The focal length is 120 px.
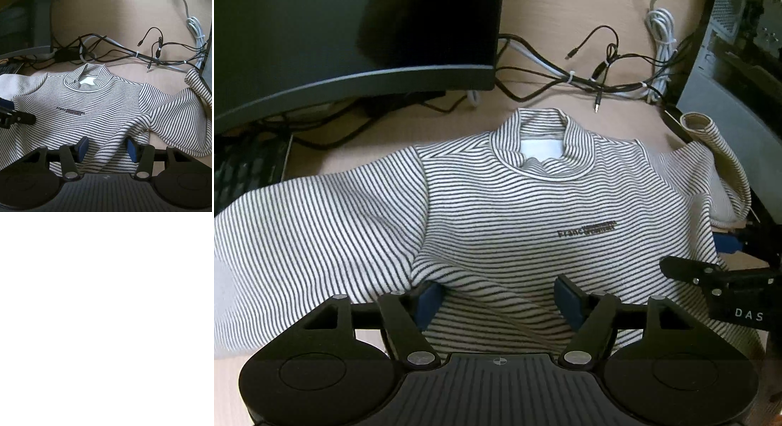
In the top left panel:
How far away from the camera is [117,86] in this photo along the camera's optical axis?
0.808ft

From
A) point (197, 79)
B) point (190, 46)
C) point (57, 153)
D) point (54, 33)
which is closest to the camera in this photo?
point (57, 153)

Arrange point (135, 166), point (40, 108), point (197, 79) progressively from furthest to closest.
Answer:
point (40, 108) > point (197, 79) > point (135, 166)

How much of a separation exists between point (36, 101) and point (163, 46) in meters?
0.372

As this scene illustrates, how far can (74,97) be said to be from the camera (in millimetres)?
229

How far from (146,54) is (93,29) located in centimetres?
19.4

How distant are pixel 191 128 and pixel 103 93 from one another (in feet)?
0.555

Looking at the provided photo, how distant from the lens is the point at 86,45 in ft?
1.089

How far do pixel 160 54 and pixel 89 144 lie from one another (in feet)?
1.105

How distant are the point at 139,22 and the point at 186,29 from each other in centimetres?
15.0

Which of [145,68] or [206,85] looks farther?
[145,68]

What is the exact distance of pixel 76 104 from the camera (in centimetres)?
21.7

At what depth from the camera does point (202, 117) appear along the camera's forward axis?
163 mm

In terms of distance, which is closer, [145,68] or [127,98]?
[127,98]

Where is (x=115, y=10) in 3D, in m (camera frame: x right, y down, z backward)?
(0.028, -0.299, -0.294)

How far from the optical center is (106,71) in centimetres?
27.6

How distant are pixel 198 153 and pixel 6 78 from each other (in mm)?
463

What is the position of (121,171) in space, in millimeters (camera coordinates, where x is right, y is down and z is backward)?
(17, 71, -120)

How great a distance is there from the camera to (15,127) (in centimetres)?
15.5

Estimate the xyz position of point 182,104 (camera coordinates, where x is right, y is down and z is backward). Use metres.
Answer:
(0.118, -0.004, -0.162)

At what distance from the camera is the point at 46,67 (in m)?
0.371

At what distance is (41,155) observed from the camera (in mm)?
72

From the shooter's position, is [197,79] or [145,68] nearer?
[197,79]
